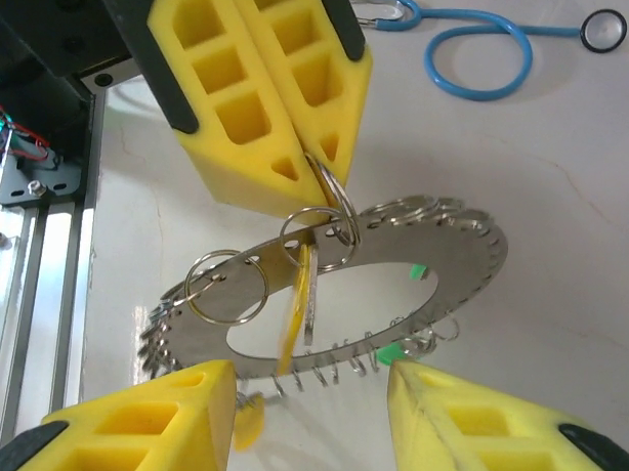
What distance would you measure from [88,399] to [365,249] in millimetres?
251

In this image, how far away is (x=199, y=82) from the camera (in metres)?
0.088

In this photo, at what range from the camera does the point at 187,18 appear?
91 mm

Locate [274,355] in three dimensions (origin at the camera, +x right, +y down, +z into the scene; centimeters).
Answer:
(-2.8, 8.3, 27.8)

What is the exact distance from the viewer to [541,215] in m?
0.338

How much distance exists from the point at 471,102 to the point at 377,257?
13.66 inches

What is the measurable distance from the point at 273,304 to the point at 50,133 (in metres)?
0.258

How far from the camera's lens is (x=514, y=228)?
332 millimetres

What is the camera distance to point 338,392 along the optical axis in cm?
26.6

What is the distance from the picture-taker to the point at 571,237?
32.8 cm

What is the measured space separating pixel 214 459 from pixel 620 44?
0.567 m

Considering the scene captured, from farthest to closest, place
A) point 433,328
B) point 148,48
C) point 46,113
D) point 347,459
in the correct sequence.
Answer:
point 46,113 > point 433,328 > point 347,459 > point 148,48

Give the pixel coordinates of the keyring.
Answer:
(463,252)

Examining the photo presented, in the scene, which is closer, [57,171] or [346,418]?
[346,418]

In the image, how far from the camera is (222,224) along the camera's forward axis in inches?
13.02

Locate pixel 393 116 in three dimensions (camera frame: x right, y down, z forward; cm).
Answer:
(7.8, -11.7, 39.5)

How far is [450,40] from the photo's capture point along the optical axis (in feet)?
1.495

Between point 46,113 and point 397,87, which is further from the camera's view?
point 397,87
